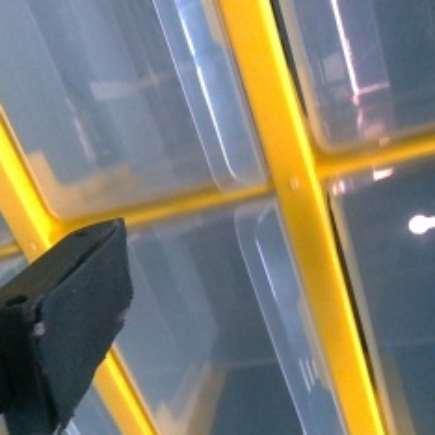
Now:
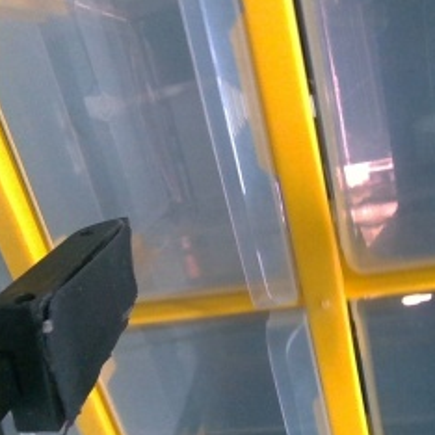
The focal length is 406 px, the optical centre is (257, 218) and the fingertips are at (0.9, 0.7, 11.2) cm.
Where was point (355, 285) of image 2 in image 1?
[328, 165]
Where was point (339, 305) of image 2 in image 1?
[310, 185]
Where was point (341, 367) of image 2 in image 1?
[318, 252]
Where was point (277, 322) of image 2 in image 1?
[248, 211]
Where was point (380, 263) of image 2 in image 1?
[353, 140]
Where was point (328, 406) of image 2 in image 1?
[312, 309]
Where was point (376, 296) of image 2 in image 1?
[350, 173]
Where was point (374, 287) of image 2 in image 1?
[348, 164]
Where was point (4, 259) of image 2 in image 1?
out of view
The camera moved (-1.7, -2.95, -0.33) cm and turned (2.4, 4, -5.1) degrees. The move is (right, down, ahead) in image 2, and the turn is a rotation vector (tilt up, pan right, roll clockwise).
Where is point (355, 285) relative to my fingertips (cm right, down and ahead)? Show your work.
Same point in image 1: (328, 165)
Lens distortion: small
Without the rotation = (328, 165) rotated by (-2.4, -4, 5.1) degrees = (302, 188)
Shift in y = 188 - 285 = -97 px
Pixels from centre = 188 - 218 = -30 px
Depth = (focal length * move down - pixels from centre * move ahead) / shift = (406 * (-2.95) - (-30) * (-0.33)) / (-97) = (-1197.7 - 9.9) / (-97) = -1207.6 / (-97) = 12.4 cm
Right of the camera = (x - centre x) * depth / focal length = (355 - 257) * 12.4 / 406 = 3.0 cm
Down from the camera = (y - centre y) * depth / focal length = (285 - 218) * 12.4 / 406 = 2.0 cm
Offset = (right, down, depth) - fingertips = (3.0, 2.0, 12.4) - (0.9, 0.7, 11.2) = (2.1, 1.3, 1.2) cm
Between the fingers? maybe
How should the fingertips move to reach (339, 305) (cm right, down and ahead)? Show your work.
Same point in image 1: (310, 185)
Lens distortion: small
Without the rotation = (310, 185) rotated by (-2.4, -4, 5.1) degrees = (283, 206)
Shift in y = 206 - 305 = -99 px
Pixels from centre = 206 - 218 = -12 px
Depth = (focal length * move down - pixels from centre * move ahead) / shift = (406 * (-2.95) - (-12) * (-0.33)) / (-99) = (-1197.7 - 3.96) / (-99) = -1201.66 / (-99) = 12.1 cm
Right of the camera = (x - centre x) * depth / focal length = (339 - 257) * 12.1 / 406 = 2.4 cm
Down from the camera = (y - centre y) * depth / focal length = (305 - 218) * 12.1 / 406 = 2.6 cm
Offset = (right, down, depth) - fingertips = (2.4, 2.6, 12.1) - (0.9, 0.7, 11.2) = (1.5, 1.9, 0.9) cm
Between the fingers? no
